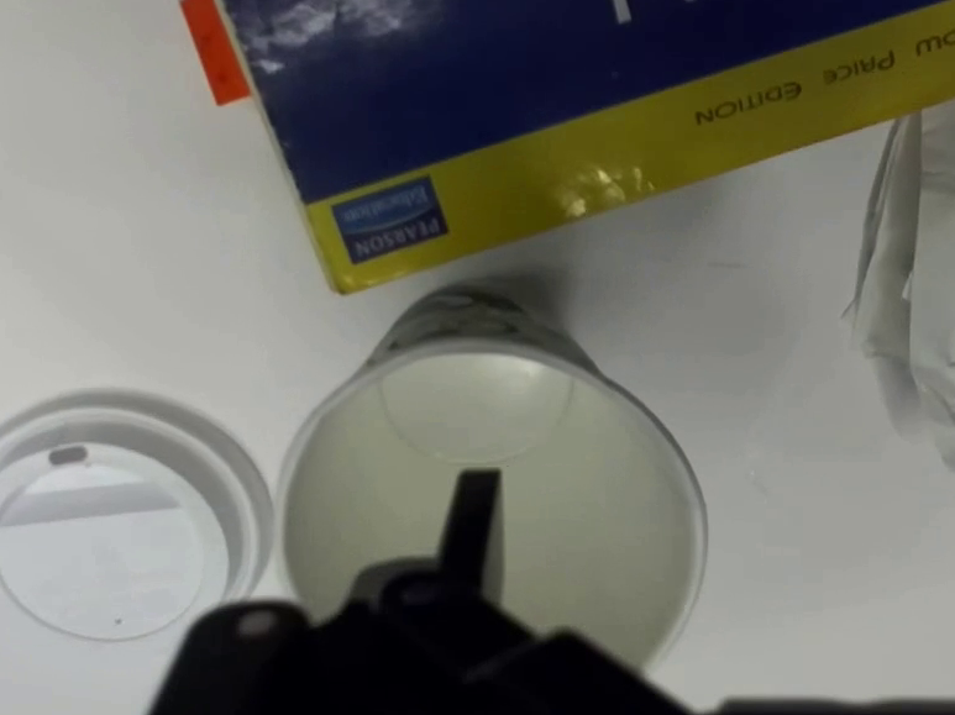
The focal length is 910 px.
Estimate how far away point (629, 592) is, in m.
0.22
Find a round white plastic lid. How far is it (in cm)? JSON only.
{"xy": [117, 516], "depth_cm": 27.9}
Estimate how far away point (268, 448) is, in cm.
29.3
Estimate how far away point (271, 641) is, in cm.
10.4
